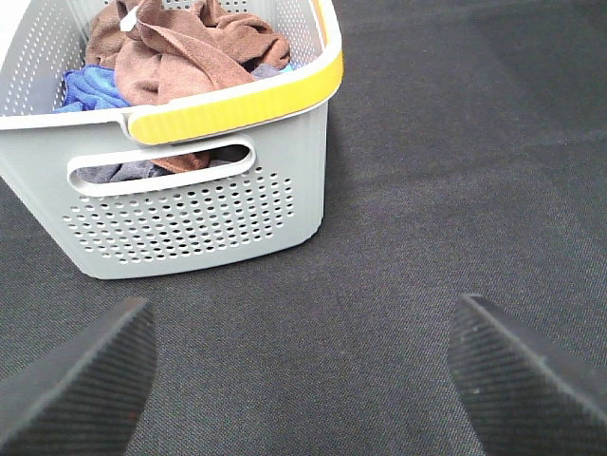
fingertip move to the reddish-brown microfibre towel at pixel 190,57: Left by 9.3 cm, then up by 4.8 cm, then forward by 33.3 cm.
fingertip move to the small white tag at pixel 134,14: Left by 14.7 cm, then up by 8.3 cm, then forward by 36.5 cm.
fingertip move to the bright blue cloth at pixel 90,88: Left by 20.6 cm, then up by 1.5 cm, then forward by 38.5 cm.
